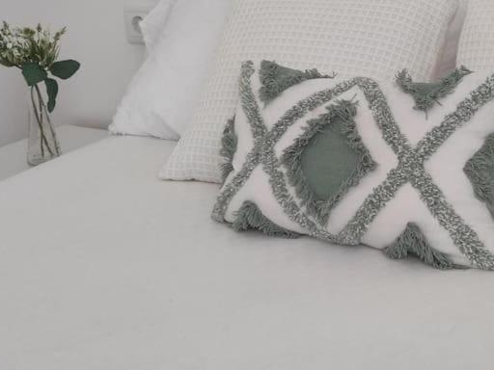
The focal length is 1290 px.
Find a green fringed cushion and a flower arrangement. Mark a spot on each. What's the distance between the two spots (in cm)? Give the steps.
Green fringed cushion: pixel (369, 162), depth: about 213.9 cm
Flower arrangement: pixel (35, 74), depth: about 280.0 cm
Difference across the image: about 73.6 cm
Depth difference = 280.0 - 213.9 = 66.1 cm
Straight-line distance = sqrt(difference across the image^2 + depth difference^2) = sqrt(73.6^2 + 66.1^2) = 98.9 cm
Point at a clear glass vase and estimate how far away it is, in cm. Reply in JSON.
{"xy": [40, 131], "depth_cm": 287.7}
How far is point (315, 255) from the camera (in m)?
2.152
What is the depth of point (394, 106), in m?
2.191
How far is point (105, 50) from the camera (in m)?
3.279
